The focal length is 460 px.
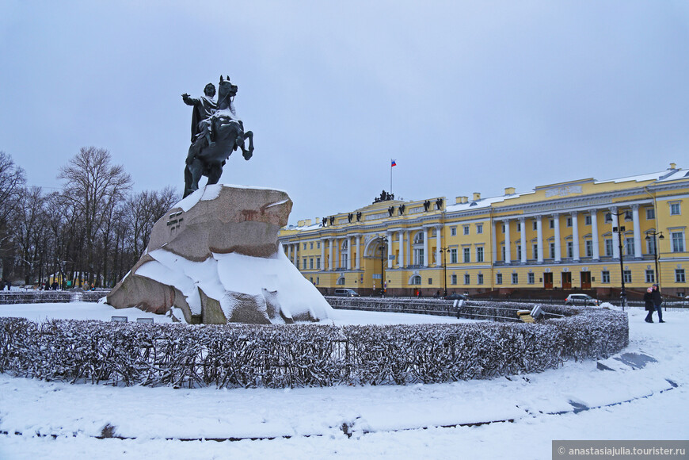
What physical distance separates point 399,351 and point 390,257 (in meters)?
64.9

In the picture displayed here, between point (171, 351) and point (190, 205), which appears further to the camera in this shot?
point (190, 205)

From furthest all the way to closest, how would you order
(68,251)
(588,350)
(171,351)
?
1. (68,251)
2. (588,350)
3. (171,351)

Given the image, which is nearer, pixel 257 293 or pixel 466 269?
pixel 257 293

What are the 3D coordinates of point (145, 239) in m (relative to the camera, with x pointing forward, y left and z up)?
(45.28, 19.55, -0.89)

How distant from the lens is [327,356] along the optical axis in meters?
6.93

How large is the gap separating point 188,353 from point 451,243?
62344 mm

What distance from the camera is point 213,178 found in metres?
17.0

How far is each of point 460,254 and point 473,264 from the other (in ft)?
8.78

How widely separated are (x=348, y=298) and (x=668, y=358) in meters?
21.5

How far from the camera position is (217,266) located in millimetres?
12359

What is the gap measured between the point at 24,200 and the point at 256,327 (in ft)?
167

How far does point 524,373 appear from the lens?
8.00 meters

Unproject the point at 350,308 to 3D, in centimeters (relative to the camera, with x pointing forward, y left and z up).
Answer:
(2817, -36, -481)

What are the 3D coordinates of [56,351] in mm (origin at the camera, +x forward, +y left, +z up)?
(7000, 4368, -1844)

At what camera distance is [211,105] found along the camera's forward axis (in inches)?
642

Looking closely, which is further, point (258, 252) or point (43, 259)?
point (43, 259)

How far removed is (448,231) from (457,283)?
768 cm

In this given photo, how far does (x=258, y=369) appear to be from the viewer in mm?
6852

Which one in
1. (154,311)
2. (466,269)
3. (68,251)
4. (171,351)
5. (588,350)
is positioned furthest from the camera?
(466,269)

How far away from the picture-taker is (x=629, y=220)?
52125 millimetres

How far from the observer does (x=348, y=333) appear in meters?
7.36

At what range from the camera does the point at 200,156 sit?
16.3 meters
